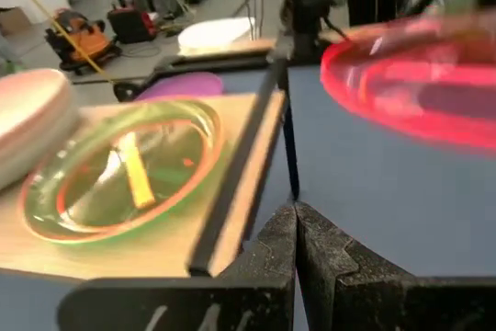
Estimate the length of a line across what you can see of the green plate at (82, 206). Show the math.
True size: about 14.6 cm
Edge pixels: (30, 228), (218, 116)
Apparent size = sqrt((218 - 30)^2 + (228 - 116)^2) = 219 px
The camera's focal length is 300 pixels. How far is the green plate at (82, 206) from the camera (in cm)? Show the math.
Distance from the camera = focal length * true size / apparent size = 300 * 14.6 / 219 = 20.0 cm
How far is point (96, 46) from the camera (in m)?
3.341
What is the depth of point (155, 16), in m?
3.916
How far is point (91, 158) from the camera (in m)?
0.253
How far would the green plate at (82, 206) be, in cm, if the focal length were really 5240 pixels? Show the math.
Distance from the camera = focal length * true size / apparent size = 5240 * 14.6 / 219 = 349.3 cm
